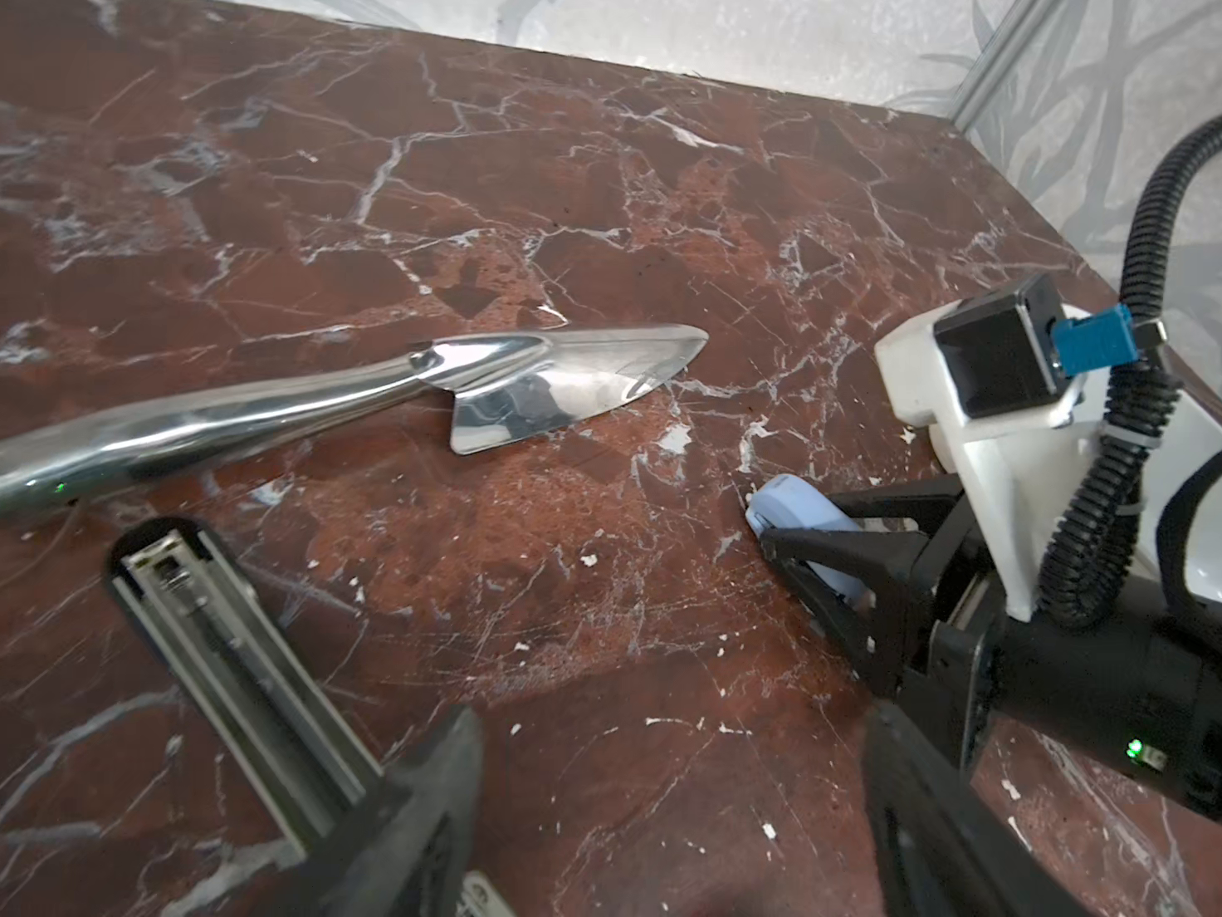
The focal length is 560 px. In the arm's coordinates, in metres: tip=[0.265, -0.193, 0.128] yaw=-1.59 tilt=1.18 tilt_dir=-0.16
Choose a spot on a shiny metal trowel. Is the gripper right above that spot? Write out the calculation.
Shiny metal trowel: pixel (530, 382)
Spot straight below the gripper: (548, 823)
Error right in the image ≈ -0.031 m
Error up in the image ≈ 0.153 m
Image right, in the arm's axes = (cos(yaw), sin(yaw)) = (cos(-1.59), sin(-1.59)) = (-0.019, -1.000)
Image up, in the arm's axes = (-sin(yaw), cos(yaw)) = (1.000, -0.019)
Move = error right · image right + error up · image up = -0.031 · (-0.019, -1.000) + 0.153 · (1.000, -0.019) = (0.154, 0.028) m
New position = tip + move = (0.265, -0.193) + (0.154, 0.028) = (0.419, -0.165) m
Length of the move = √(0.154² + 0.028²) = 0.157 m
Lined up (within 0.02 m)? 0.157 ≥ 0.02, so no
